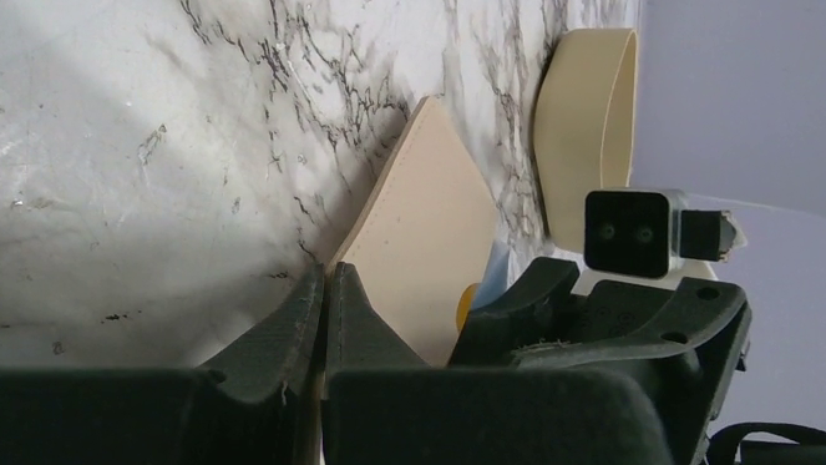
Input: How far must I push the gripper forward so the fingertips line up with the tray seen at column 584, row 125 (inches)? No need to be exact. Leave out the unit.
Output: 6
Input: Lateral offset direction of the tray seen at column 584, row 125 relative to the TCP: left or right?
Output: right
